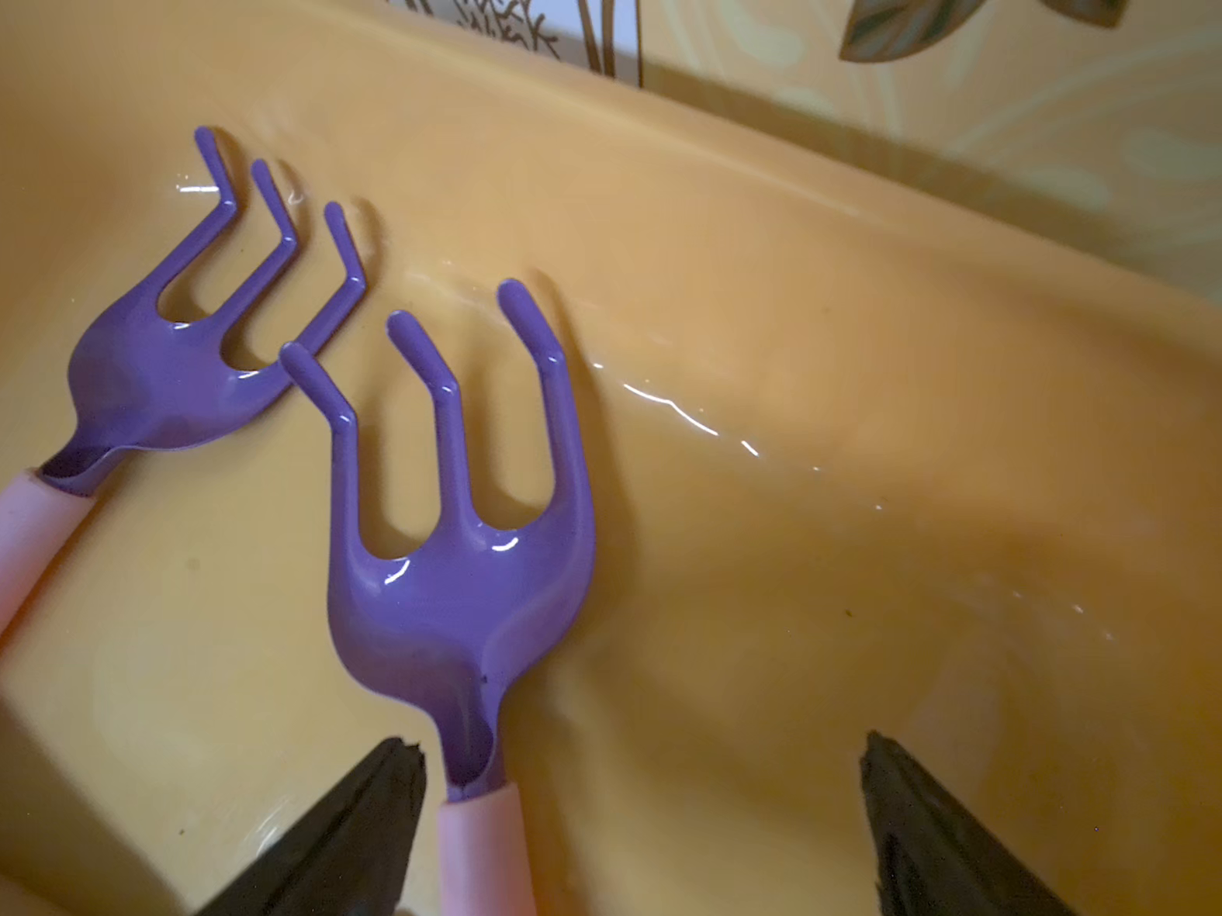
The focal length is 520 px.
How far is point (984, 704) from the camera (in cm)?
12.2
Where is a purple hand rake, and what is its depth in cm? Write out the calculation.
Position in the image: (463, 598)
Endpoints: (334, 639), (585, 593)
Span in the image = sqrt((585 - 334)**2 + (639 - 593)**2) = 255 px
Physical span ~ 7.0 cm
Distance = focal length * physical span / span in the image = 520 * 7.0 / 255 = 14.3 cm
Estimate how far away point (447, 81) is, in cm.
12.2
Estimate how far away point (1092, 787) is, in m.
0.115
